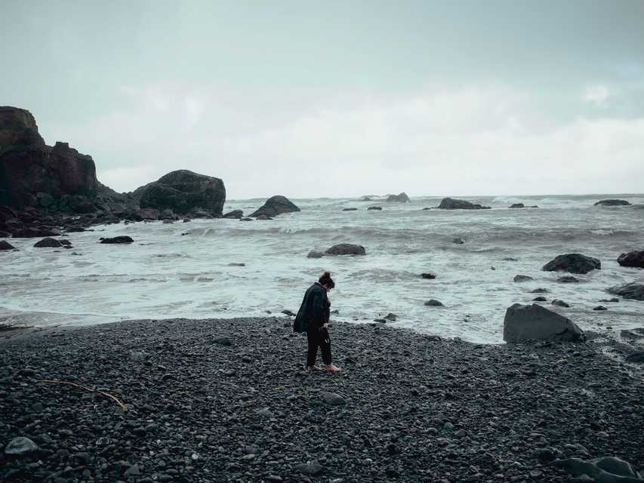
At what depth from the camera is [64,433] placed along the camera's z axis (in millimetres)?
4067

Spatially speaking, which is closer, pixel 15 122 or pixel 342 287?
pixel 342 287

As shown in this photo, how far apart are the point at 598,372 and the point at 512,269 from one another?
10695mm

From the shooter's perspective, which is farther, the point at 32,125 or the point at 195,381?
the point at 32,125

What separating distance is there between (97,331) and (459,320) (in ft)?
25.5

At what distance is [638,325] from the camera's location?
8.96m

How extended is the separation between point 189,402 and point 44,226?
33.0 metres

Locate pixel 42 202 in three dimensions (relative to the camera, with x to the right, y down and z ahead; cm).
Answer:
(-2772, -385, 4200)

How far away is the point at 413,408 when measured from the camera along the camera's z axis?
16.9ft

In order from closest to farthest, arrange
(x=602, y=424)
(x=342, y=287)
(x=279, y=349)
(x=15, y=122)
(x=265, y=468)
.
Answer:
(x=265, y=468) → (x=602, y=424) → (x=279, y=349) → (x=342, y=287) → (x=15, y=122)

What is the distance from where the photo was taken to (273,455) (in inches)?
163

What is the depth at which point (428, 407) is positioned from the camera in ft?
17.1

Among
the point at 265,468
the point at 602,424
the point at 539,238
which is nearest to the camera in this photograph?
the point at 265,468

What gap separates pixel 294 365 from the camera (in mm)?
6590

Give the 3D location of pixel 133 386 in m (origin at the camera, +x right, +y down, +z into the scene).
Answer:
(-2.37, 1.82, 5.30)

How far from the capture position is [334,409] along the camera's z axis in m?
5.12

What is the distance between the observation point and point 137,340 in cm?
745

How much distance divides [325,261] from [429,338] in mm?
10781

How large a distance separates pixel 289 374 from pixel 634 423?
430cm

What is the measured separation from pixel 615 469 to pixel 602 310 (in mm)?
7733

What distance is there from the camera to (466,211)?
4812cm

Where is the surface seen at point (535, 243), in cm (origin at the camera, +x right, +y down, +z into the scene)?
(1196, 11, 2341)

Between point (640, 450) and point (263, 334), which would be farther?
point (263, 334)
